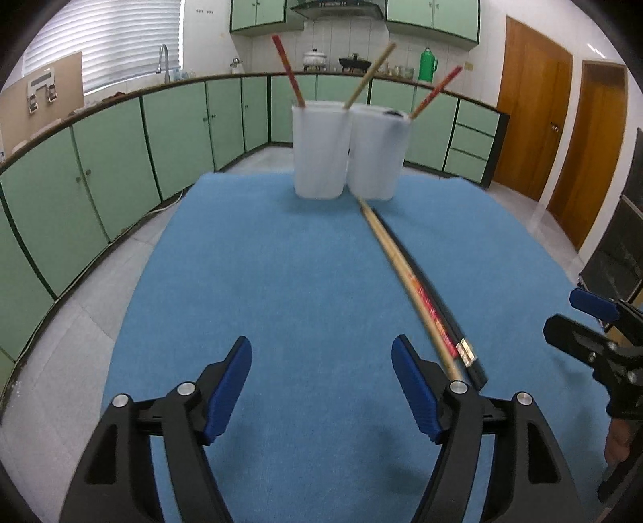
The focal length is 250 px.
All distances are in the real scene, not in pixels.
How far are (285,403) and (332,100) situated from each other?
2.276 meters

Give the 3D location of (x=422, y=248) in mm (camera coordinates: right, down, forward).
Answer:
(116, -28, 263)

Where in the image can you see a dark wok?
(353, 61)

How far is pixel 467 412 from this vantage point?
0.058 m

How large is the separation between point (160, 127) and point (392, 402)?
159.3 cm

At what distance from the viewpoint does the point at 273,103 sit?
6.328ft

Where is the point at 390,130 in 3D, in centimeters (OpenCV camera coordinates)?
(8.1, -16.9, 24.9)

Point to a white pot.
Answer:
(314, 56)

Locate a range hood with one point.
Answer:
(338, 6)

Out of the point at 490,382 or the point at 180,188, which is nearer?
the point at 490,382

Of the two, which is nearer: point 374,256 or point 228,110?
point 374,256

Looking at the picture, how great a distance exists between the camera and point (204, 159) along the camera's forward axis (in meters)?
1.450

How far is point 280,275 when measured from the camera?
22.2 cm

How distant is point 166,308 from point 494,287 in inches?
13.04

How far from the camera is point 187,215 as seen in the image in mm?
293

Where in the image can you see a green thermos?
[427, 64]

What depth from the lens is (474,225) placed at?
0.315m

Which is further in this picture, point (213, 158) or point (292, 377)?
point (213, 158)

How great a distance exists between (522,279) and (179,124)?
1695 mm

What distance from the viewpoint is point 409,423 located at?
132 mm

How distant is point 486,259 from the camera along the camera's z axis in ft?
0.845
